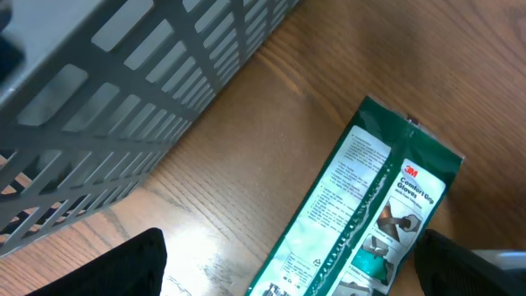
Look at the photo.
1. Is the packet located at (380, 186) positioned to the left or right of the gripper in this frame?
right
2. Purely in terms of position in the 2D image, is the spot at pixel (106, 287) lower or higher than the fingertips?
lower
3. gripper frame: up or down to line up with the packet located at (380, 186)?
down
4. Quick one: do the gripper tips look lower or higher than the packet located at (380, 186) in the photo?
lower
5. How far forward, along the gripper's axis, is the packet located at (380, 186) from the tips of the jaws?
about 8.0in
